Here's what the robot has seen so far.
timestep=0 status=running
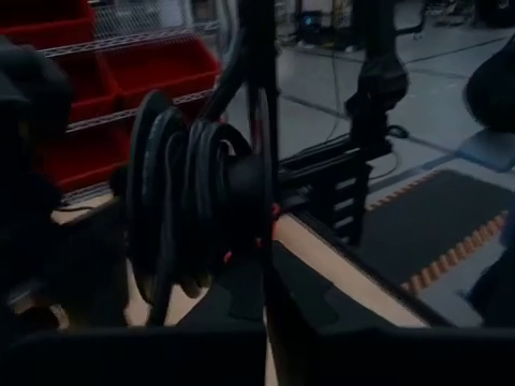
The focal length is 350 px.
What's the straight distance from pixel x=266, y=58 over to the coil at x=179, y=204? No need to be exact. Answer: 0.4 meters
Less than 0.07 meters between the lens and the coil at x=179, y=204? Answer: no
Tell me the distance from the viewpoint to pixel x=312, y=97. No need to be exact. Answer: 3.5 meters
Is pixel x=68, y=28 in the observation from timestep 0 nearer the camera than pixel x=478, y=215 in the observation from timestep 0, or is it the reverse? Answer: pixel x=68, y=28 in the observation from timestep 0
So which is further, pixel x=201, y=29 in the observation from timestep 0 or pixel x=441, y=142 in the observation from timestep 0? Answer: pixel x=441, y=142 in the observation from timestep 0
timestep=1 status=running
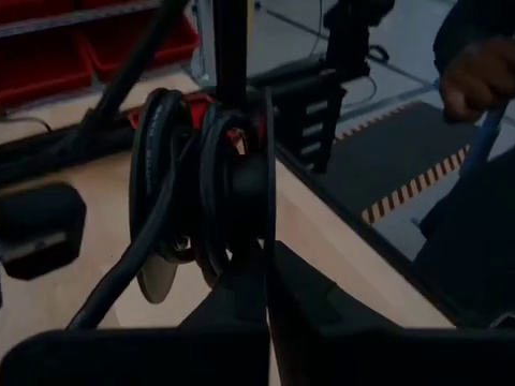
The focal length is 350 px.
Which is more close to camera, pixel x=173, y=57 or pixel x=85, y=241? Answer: pixel x=85, y=241
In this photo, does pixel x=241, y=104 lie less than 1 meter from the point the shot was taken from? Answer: yes
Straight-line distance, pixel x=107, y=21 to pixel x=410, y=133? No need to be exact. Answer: 1.6 meters
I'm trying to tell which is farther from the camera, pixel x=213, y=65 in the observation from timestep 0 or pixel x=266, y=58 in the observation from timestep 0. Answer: pixel x=213, y=65 in the observation from timestep 0
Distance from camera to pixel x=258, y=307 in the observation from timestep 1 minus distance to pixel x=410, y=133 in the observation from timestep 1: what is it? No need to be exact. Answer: -1.8 meters
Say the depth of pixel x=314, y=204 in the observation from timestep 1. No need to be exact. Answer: 0.4 meters
